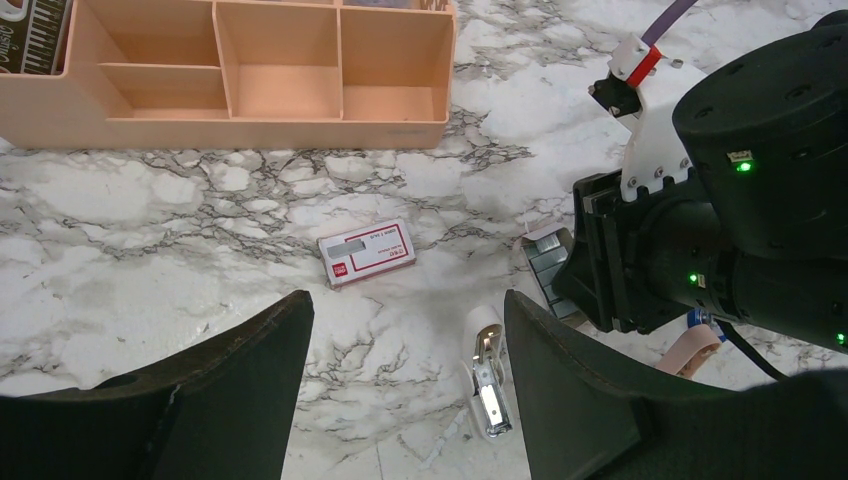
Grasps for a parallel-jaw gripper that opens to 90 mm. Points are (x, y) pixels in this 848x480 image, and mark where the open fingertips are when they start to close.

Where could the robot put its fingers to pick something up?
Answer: [[436, 305], [517, 362]]

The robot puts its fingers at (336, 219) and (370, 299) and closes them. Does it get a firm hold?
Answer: Yes

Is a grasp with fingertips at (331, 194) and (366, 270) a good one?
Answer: No

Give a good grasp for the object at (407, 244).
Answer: [[356, 220], [378, 290]]

